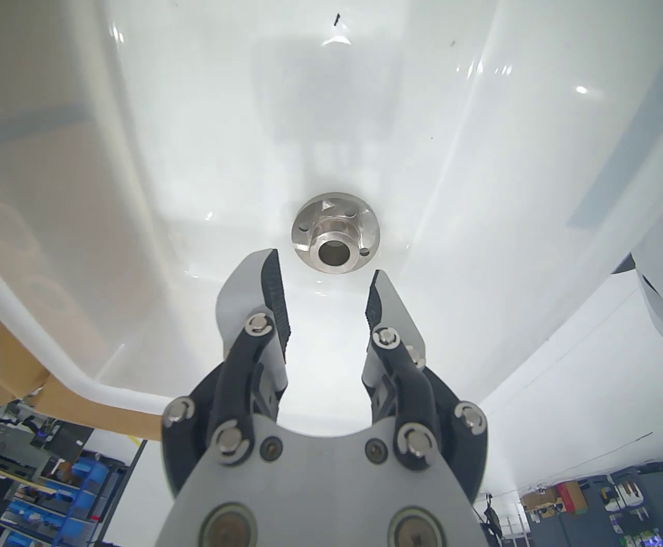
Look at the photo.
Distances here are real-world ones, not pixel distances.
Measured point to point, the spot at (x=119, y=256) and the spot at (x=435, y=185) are 19.6 centimeters apart.
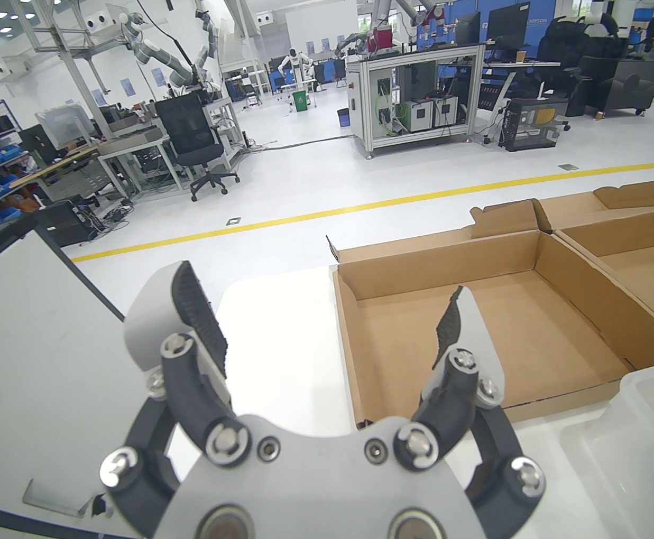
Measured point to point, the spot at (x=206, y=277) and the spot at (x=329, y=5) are 617.8 centimeters apart.
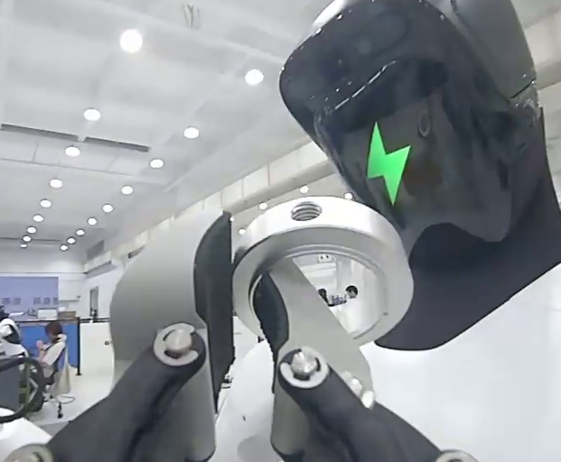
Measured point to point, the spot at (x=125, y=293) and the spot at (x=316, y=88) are 29.6 centimeters apart.
